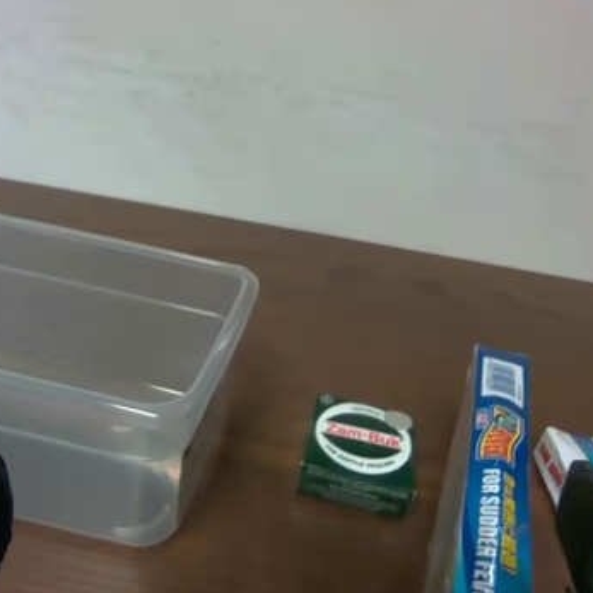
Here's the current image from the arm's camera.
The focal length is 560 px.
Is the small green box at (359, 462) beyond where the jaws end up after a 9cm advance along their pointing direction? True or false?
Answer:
true
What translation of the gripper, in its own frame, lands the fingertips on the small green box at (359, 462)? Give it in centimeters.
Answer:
right: 4.0cm; down: 13.4cm; forward: 16.5cm
